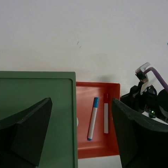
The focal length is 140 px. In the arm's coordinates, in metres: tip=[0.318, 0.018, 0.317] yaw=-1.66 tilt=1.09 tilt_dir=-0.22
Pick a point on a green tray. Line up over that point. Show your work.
Green tray: at (22, 105)
Spot straight below the gripper: (69, 105)
Offset right in the image ≈ -0.076 m
Offset up in the image ≈ -0.002 m
Image right, in the arm's axes = (cos(yaw), sin(yaw)) = (cos(-1.66), sin(-1.66)) = (-0.089, -0.996)
Image up, in the arm's axes = (-sin(yaw), cos(yaw)) = (0.996, -0.089)
Move = offset right × image right + offset up × image up = -0.076 × (-0.089, -0.996) + (-0.002) × (0.996, -0.089) = (0.005, 0.076) m
Target = tip + move = (0.318, 0.018) + (0.005, 0.076) = (0.323, 0.094) m
Length of the move = √(0.005² + 0.076²) = 0.076 m
Already lined up (within 0.02 m)? 0.076 ≥ 0.02, so no
